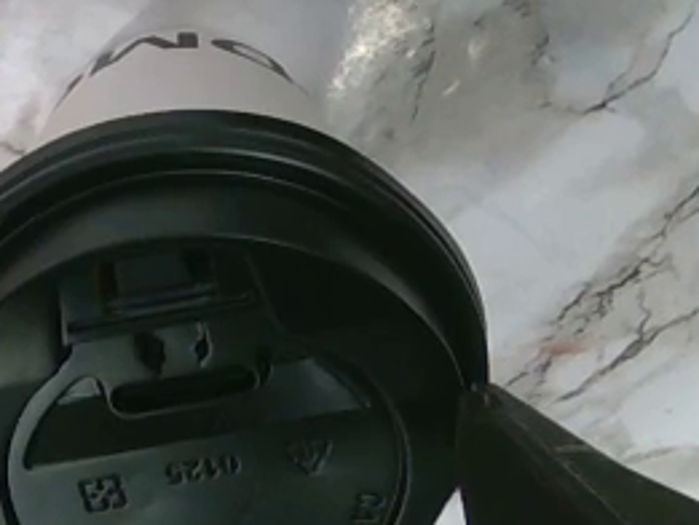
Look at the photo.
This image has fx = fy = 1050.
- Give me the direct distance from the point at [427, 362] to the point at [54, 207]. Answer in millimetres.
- 53 millimetres
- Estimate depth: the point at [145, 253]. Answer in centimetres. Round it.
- 13 centimetres
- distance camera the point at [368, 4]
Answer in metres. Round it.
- 0.24 metres
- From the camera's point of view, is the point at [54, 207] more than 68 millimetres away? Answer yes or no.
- Yes
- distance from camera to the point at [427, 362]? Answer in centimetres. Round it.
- 14 centimetres
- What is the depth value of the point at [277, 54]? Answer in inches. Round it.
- 10 inches
